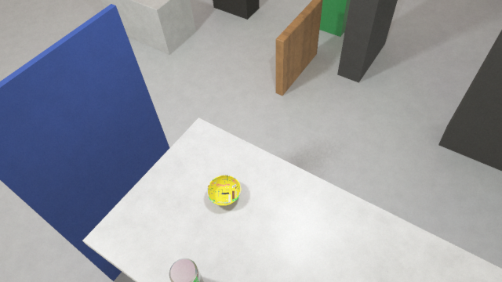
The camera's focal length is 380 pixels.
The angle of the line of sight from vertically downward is 37 degrees.
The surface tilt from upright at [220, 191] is 89 degrees.
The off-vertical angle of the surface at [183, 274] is 90 degrees.
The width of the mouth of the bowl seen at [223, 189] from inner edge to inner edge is 9.5 cm.
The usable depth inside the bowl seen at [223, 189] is 2.5 cm.
